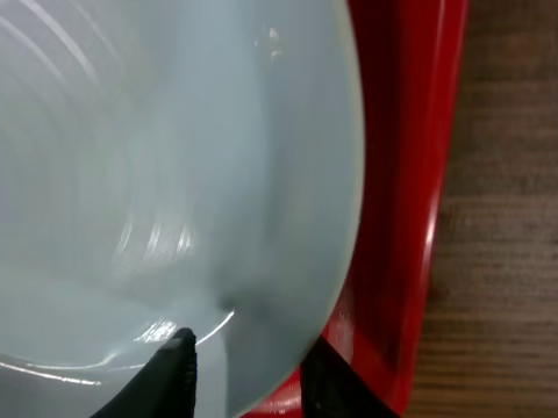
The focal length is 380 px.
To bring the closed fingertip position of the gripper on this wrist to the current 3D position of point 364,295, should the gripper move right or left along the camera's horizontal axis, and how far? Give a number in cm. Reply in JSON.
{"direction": "right", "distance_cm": 3.0}

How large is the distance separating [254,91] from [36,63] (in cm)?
4.8

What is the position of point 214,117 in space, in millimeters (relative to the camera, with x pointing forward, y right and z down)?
(81, -14, -20)

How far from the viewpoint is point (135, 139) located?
3.31 inches

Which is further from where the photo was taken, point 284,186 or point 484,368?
point 484,368

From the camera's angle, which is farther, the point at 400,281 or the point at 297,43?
the point at 400,281

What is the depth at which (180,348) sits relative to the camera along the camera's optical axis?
78 mm

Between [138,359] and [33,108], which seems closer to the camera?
[33,108]

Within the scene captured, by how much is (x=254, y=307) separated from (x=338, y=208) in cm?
3.5

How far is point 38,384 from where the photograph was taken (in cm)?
11.8

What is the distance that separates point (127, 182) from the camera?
0.290 ft

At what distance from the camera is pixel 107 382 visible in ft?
0.378

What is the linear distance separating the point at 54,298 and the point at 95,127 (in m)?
0.054

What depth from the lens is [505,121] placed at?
8.0cm

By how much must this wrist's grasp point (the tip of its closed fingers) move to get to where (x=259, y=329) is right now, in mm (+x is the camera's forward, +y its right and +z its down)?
(2, 3, -4)

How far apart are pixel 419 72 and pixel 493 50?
0.047ft

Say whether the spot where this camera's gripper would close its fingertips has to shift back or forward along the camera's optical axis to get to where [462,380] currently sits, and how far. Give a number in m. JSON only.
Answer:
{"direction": "forward", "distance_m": 0.020}

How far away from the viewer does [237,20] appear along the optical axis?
0.241 ft

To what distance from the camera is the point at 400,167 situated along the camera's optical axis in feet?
0.270

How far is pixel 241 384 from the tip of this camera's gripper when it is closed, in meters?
0.014

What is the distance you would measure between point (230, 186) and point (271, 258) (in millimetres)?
20

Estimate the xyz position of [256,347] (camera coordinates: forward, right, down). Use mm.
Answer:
(97, -6, 36)

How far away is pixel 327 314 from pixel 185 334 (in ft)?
0.108

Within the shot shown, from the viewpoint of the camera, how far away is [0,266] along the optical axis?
10.0 centimetres

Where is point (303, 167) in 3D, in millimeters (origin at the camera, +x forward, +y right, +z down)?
(82, 5, -9)
